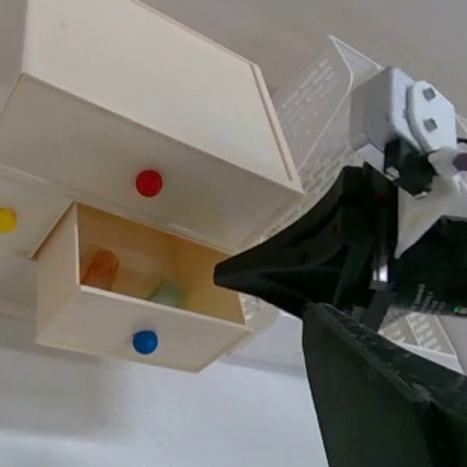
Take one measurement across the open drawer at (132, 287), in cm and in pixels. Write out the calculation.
Actual span ≈ 16.1 cm
Endpoints: (38, 271), (241, 306)
Apparent span = √((241 − 38)² + (306 − 271)²) = 206 px
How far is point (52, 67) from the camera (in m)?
0.362
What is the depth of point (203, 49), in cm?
50.6
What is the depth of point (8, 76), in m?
0.369
